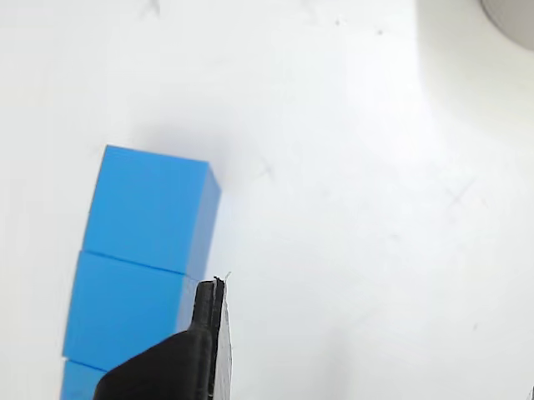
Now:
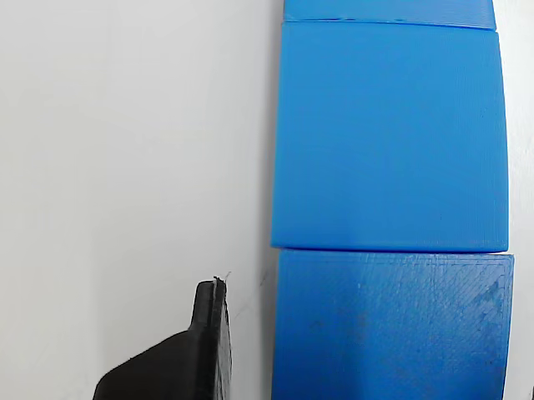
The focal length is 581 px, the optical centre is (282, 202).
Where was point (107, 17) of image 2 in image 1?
[27, 198]
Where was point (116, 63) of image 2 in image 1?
[28, 230]
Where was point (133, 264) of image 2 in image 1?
[24, 345]
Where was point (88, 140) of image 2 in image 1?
[9, 271]
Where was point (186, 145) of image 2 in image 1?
[57, 289]
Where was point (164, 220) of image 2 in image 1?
[42, 326]
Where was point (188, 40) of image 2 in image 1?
[67, 227]
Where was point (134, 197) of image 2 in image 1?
[29, 310]
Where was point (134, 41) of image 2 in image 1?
[40, 219]
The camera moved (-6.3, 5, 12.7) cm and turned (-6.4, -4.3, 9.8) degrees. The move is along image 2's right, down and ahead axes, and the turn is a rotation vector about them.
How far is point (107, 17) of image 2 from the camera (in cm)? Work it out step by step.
In image 1: (27, 198)
Lens distortion: too large to triangulate
Depth: about 17.7 cm
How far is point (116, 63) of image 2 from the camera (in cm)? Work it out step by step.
In image 1: (28, 230)
Lens distortion: too large to triangulate
Depth: about 17.5 cm
